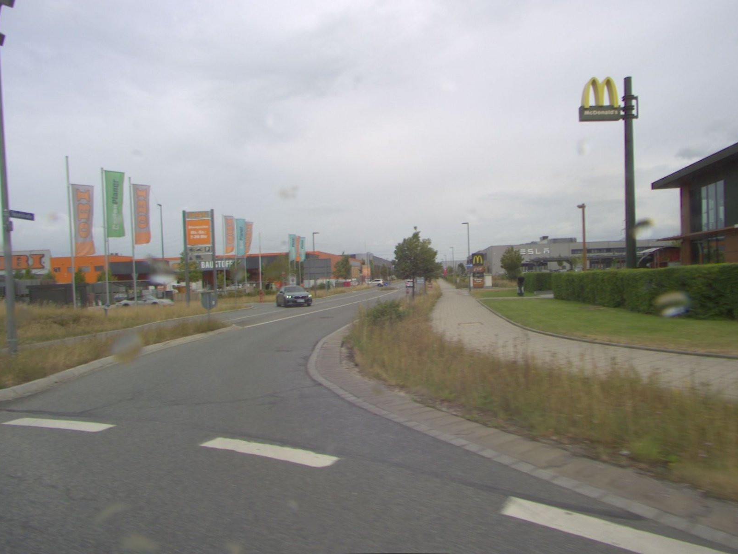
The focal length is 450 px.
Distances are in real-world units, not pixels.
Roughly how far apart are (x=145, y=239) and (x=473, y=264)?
30721 millimetres

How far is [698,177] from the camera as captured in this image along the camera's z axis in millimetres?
36122

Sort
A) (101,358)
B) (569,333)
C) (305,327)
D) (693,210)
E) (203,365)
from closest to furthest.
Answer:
(203,365)
(101,358)
(569,333)
(305,327)
(693,210)

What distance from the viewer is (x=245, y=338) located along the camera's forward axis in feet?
48.1

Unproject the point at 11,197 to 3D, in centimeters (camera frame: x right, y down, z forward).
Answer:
(-747, -159, 1002)

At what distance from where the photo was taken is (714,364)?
6891 millimetres

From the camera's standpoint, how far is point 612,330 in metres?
11.4

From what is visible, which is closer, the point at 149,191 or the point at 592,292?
the point at 592,292

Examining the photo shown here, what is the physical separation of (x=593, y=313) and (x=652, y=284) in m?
2.21

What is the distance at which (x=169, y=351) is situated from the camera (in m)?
11.9

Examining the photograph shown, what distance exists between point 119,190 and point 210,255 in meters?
7.26

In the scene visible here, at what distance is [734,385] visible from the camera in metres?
5.65

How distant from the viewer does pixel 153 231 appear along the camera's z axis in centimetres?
3587

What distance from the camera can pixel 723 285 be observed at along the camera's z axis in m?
11.9

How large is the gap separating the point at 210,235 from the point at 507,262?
42677 mm

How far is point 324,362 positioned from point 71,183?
27172 mm

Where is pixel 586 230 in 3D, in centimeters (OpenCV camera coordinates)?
(1428, -295, 2892)

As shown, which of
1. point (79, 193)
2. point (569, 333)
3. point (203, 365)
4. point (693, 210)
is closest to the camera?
point (203, 365)

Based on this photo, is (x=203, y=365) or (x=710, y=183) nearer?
(x=203, y=365)

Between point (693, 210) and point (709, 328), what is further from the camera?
point (693, 210)

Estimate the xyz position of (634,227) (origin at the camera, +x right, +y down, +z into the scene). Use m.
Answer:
(26.63, -4.74, 43.89)

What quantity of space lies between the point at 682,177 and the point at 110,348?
138 feet

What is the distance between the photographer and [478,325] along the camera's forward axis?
15.0 metres
